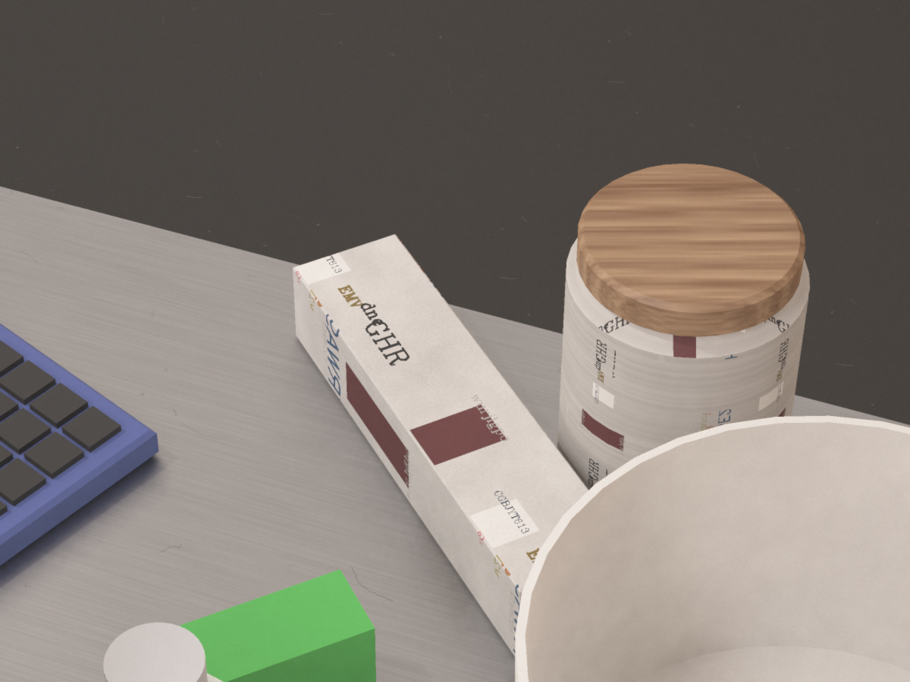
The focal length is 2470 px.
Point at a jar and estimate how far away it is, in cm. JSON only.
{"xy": [678, 313], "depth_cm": 84.4}
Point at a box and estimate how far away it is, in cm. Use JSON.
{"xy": [437, 417], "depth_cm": 92.4}
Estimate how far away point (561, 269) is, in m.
2.379
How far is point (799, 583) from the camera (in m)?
0.867
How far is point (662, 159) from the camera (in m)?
2.502
